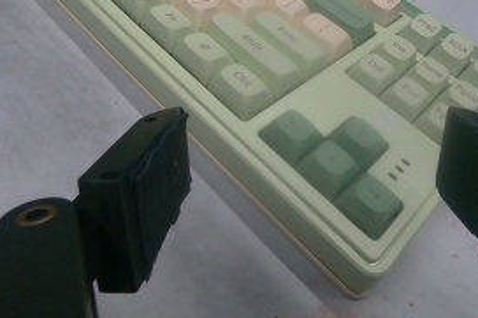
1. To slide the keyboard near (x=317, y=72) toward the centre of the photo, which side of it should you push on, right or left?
right
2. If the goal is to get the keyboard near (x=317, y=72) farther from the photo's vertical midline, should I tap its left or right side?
left
